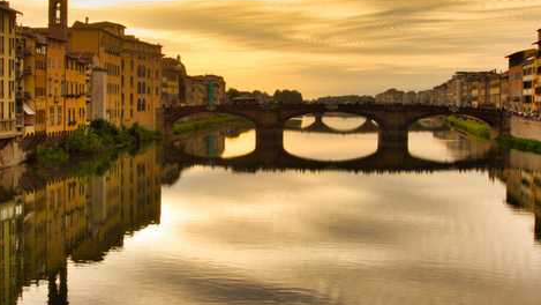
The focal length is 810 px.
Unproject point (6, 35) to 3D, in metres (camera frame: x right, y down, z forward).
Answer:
(-21.12, -9.34, 63.08)

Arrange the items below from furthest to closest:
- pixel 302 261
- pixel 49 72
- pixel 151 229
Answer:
pixel 49 72, pixel 151 229, pixel 302 261

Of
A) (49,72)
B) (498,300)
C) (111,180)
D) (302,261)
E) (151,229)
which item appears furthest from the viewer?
(49,72)

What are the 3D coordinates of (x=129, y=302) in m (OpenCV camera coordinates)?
(-4.89, 5.18, 28.05)

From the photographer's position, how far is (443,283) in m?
31.7

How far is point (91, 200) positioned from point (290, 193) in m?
15.2

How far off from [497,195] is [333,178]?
643 inches

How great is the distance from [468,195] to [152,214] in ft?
79.3

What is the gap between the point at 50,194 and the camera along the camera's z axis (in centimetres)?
5314

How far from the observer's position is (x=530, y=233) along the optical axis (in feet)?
142

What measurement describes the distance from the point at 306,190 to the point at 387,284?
31.3 m

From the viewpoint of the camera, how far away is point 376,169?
80.7m

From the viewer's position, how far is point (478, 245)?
39.9m

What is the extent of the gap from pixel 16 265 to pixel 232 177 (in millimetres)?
39130

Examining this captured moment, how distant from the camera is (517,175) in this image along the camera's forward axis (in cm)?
7271

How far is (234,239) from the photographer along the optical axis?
4053 centimetres

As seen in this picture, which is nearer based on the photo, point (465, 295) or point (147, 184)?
point (465, 295)

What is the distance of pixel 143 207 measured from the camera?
51.2 m

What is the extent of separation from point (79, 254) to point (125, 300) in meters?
8.92

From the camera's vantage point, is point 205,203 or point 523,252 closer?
point 523,252

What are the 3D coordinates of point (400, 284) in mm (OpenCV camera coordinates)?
(4940, 5011, 31264)

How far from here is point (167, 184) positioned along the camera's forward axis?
64475mm
